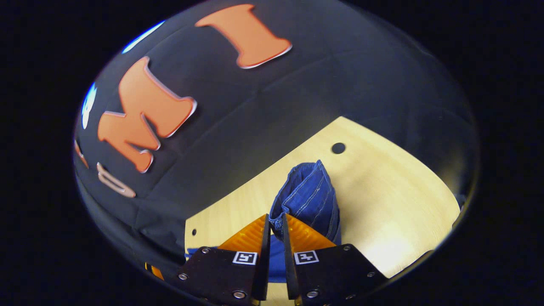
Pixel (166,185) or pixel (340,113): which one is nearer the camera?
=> pixel (166,185)
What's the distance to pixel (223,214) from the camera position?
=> 20.2 inches
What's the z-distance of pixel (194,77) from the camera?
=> 10.5 inches
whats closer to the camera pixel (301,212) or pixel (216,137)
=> pixel (301,212)
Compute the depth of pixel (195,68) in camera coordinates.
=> 9.9 inches
